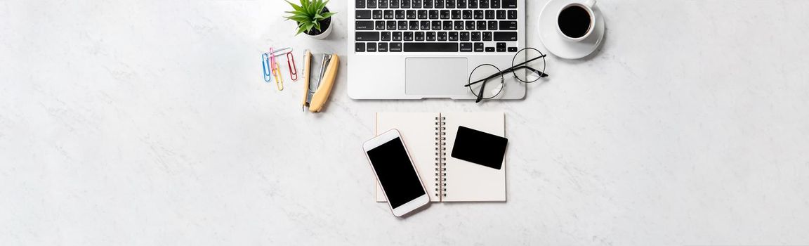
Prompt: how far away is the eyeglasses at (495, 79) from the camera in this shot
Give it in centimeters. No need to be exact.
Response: 92 centimeters

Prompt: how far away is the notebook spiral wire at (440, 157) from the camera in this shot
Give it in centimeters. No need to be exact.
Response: 93 centimeters

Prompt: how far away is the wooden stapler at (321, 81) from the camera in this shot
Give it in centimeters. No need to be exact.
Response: 93 centimeters

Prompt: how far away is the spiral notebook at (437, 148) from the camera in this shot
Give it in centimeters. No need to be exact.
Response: 93 centimeters

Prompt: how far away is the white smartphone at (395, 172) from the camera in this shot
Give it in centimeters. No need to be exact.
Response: 93 centimeters

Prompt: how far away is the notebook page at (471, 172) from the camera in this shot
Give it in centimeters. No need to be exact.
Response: 93 centimeters

